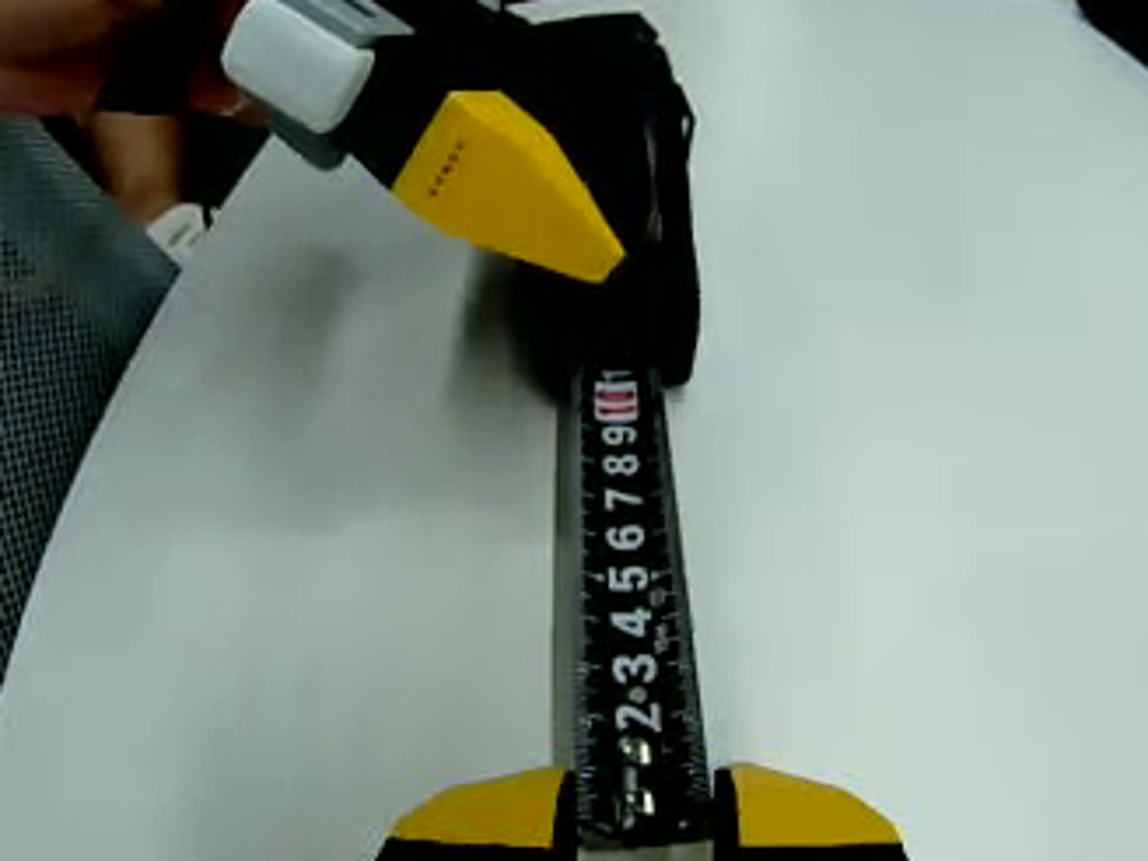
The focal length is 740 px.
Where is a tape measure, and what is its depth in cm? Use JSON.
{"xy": [642, 736], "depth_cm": 11.6}
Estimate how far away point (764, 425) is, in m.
0.193
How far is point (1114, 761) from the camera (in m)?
0.125
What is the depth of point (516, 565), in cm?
17.1
